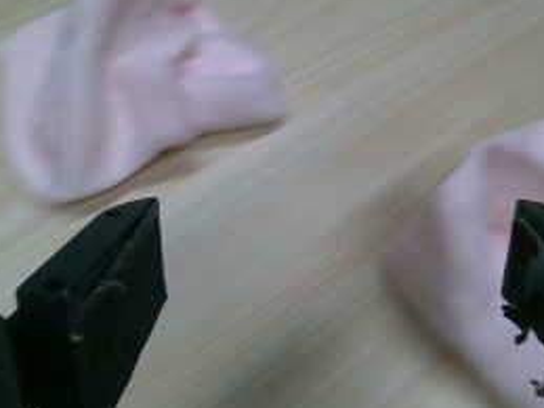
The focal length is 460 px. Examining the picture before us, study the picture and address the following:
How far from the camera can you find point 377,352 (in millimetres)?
149

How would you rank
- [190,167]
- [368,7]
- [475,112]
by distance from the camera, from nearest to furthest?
[190,167] < [475,112] < [368,7]

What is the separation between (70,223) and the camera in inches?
6.31

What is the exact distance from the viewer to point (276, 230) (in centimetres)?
16.6

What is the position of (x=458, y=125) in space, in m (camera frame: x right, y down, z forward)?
(0.083, -0.035, 0.197)

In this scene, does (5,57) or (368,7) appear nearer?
(5,57)

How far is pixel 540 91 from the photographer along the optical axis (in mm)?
212

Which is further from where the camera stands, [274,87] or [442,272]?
[274,87]

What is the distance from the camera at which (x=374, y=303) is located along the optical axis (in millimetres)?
156

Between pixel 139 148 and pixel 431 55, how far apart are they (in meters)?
0.14

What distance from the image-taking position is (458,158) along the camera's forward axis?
18.9 cm

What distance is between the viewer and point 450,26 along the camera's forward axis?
0.23 metres

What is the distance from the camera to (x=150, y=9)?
0.20 metres

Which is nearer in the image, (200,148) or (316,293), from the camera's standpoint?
(316,293)

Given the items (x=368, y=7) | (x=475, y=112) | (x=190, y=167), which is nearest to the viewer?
(x=190, y=167)

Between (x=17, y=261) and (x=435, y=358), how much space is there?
0.466 feet

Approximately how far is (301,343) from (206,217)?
5.5 cm

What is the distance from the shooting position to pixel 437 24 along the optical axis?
226mm

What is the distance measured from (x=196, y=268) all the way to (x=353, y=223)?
6.0cm

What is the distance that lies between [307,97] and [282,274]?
8.0 cm

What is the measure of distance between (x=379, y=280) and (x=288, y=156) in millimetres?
59

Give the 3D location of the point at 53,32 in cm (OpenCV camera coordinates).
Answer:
(-9.4, -7.4, 19.8)

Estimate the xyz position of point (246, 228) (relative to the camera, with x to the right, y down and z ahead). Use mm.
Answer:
(-9, 9, 165)
